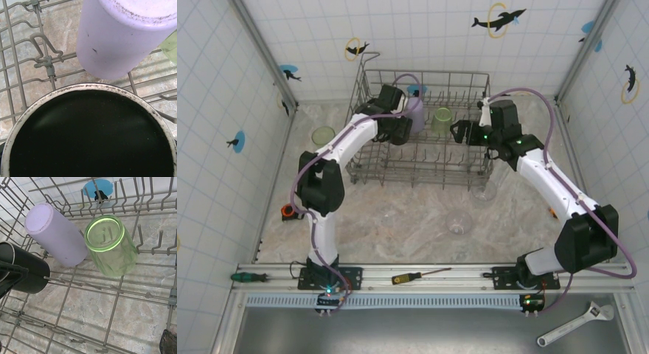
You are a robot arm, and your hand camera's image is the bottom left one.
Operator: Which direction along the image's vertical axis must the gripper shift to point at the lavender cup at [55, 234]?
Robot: Up
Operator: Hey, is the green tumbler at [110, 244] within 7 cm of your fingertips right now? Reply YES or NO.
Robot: NO
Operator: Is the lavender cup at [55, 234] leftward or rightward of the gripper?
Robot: Left
